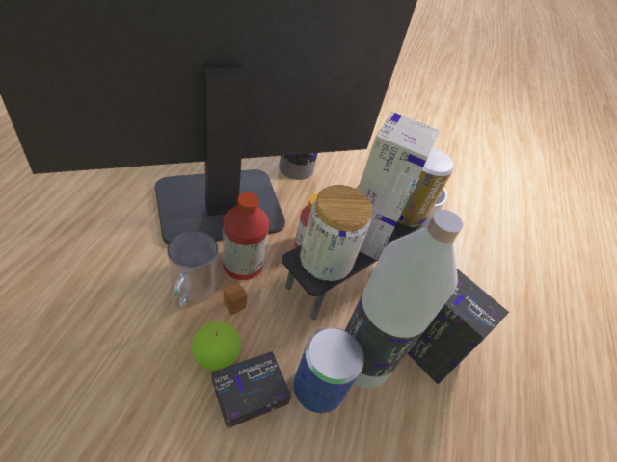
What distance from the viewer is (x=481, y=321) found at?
541 mm

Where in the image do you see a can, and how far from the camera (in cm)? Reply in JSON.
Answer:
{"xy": [427, 189], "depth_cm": 64.4}

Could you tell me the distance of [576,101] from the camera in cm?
136.4

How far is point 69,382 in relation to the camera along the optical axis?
1.798 feet

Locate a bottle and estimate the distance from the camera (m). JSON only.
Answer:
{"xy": [245, 238], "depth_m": 0.618}

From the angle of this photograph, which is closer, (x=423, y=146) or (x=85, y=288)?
(x=423, y=146)

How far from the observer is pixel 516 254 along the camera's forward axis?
847 mm

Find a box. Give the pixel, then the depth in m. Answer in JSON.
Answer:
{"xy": [392, 175], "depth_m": 0.540}

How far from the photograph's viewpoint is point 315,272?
0.596m

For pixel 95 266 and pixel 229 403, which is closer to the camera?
pixel 229 403

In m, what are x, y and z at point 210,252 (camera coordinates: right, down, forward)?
(-0.151, 0.033, 0.654)

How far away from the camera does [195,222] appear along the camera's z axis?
0.747 m

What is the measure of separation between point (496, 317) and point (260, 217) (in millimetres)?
350

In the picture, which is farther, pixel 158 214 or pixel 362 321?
pixel 158 214

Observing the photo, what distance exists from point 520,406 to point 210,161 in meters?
0.602

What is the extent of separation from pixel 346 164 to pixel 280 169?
0.156m

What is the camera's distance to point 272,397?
1.803 ft

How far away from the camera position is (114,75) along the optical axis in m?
0.550

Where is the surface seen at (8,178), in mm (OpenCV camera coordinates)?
(-535, -94, 755)

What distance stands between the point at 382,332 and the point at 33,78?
0.526 m
